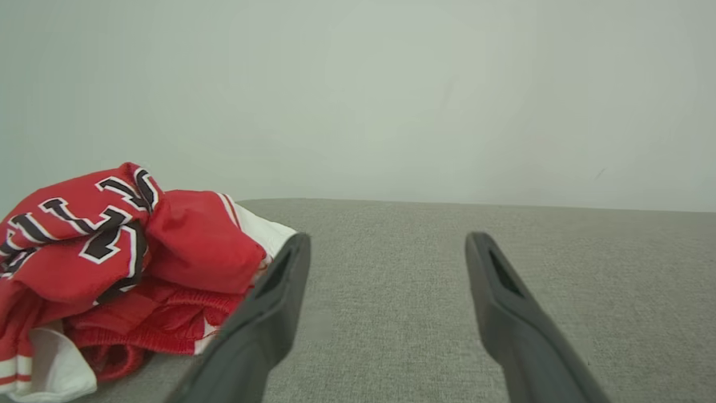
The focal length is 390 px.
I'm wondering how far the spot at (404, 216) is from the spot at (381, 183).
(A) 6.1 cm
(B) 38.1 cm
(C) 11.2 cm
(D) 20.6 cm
(D)
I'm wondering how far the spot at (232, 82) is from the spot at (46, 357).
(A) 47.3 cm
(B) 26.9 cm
(A)
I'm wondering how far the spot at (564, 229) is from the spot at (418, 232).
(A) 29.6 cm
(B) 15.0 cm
(B)
